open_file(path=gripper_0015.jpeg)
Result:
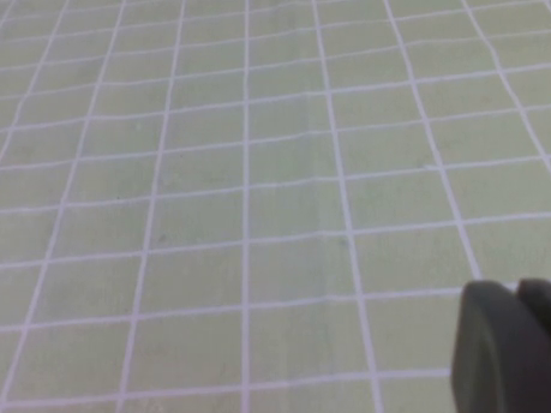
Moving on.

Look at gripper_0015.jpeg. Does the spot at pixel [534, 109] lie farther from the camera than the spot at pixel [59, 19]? No
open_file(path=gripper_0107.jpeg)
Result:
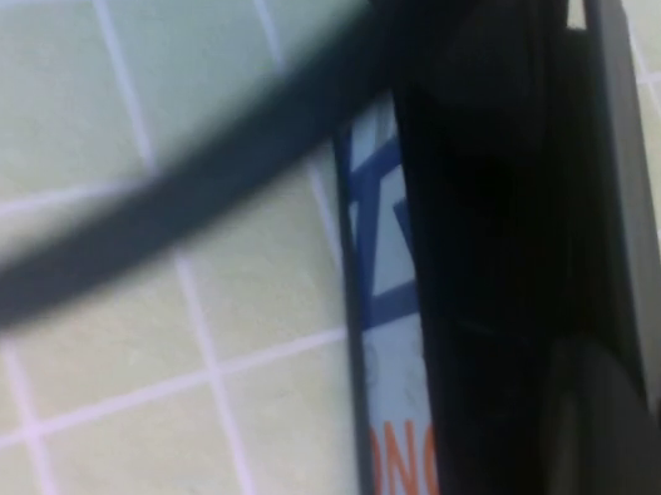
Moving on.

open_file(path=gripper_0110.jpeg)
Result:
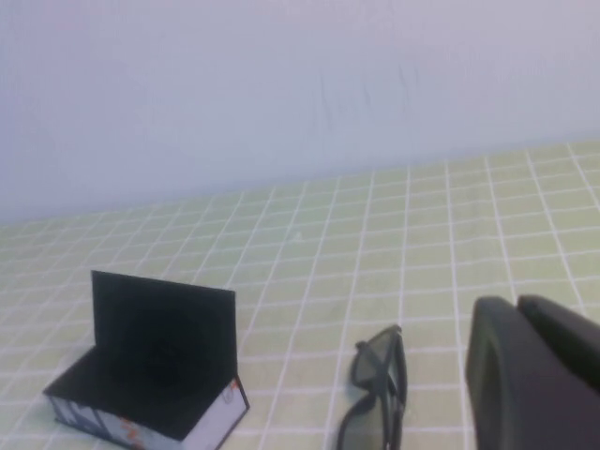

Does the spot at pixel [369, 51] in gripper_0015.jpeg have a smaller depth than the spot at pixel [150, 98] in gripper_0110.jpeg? Yes
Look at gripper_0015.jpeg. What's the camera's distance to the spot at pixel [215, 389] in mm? 280
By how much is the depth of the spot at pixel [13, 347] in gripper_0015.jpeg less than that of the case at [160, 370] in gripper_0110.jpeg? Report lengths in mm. 158
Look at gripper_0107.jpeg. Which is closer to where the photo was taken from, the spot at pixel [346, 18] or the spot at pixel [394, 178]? spot at pixel [394, 178]
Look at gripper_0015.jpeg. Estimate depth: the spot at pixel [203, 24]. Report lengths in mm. 516
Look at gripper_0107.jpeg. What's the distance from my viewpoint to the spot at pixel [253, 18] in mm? 208
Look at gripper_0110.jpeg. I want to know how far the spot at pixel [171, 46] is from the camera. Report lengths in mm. 737
